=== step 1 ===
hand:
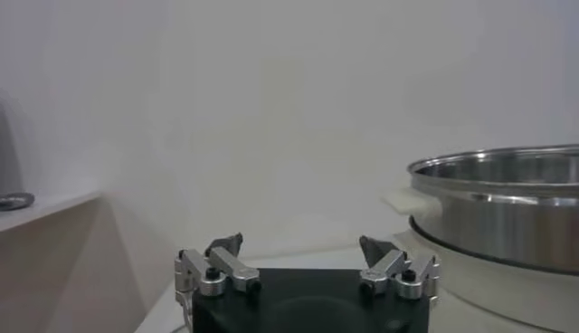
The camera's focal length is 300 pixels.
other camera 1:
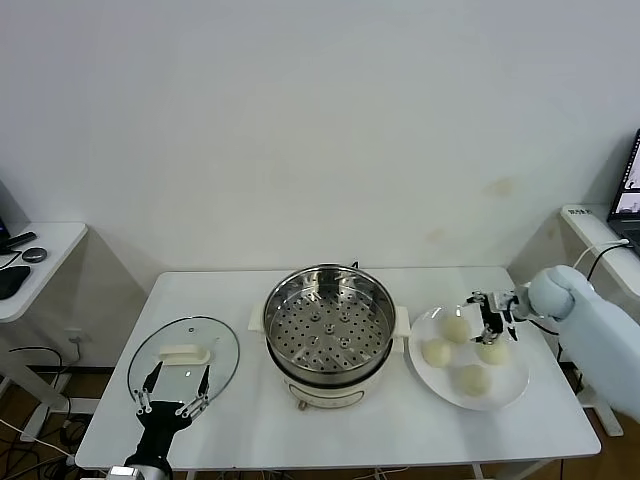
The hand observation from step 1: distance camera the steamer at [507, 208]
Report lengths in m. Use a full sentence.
The steamer at [507, 208] is at a depth of 0.257 metres.

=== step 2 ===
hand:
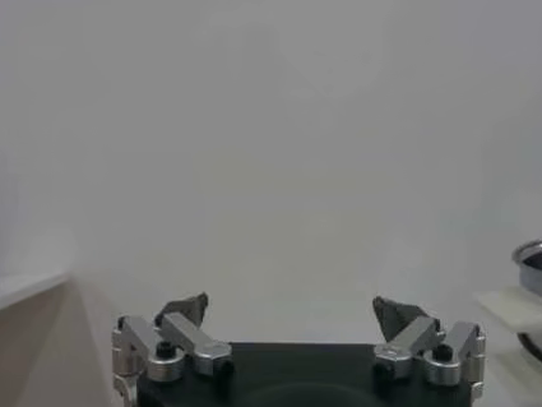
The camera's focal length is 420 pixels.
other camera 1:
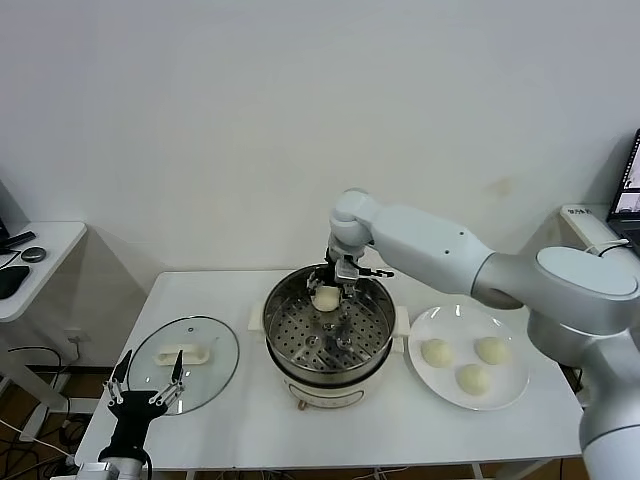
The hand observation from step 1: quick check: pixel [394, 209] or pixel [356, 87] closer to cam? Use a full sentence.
Between pixel [394, 209] and pixel [356, 87], the one closer to the camera is pixel [394, 209].

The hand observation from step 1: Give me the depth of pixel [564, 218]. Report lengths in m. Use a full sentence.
The distance between the lens and pixel [564, 218] is 0.228 metres.

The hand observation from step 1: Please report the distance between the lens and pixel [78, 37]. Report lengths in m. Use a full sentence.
Pixel [78, 37] sits 0.626 metres from the camera.

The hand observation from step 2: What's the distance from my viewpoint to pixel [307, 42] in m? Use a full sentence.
The camera is separated from pixel [307, 42] by 0.650 metres.

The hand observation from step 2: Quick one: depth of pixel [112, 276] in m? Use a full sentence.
The range from the camera to pixel [112, 276] is 0.694 metres.

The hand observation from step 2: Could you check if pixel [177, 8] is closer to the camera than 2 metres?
yes

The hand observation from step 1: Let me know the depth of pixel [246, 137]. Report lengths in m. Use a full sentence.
The depth of pixel [246, 137] is 0.658 metres.

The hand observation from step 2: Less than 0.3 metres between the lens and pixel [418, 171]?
no

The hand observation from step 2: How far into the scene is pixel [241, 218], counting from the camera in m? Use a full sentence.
The camera sees pixel [241, 218] at a depth of 0.671 metres.

